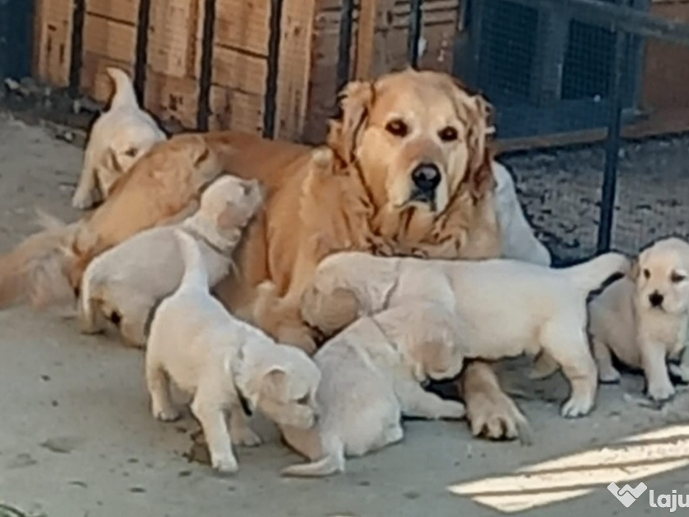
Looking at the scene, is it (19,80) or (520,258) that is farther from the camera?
(19,80)

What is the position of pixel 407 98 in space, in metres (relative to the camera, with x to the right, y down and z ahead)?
(0.14, -0.36, 4.56)

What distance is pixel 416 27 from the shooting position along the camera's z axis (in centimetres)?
556

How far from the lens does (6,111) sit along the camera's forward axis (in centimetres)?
692

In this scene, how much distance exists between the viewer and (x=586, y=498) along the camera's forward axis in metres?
3.97

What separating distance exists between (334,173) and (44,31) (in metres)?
2.56

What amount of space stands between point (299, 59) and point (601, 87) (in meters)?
1.07

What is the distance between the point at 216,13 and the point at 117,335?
1.85 meters

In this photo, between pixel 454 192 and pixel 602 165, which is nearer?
pixel 454 192

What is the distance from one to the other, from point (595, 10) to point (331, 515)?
72.8 inches

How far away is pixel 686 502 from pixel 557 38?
104 inches

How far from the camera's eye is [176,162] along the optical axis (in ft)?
16.9

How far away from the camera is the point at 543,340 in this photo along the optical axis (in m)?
4.33

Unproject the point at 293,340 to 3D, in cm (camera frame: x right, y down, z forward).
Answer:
(-11, 18, 453)

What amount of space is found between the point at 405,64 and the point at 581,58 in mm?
647

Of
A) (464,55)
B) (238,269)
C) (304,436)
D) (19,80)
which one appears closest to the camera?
(304,436)

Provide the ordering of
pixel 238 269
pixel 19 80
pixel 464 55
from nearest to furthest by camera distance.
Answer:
pixel 238 269 < pixel 464 55 < pixel 19 80

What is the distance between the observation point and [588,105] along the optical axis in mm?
6590

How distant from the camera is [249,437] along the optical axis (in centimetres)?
413

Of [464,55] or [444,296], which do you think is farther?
[464,55]

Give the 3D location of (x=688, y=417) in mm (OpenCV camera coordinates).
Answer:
(755, 348, 4454)

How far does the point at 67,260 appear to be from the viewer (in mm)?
5132

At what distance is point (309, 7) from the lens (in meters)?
6.10
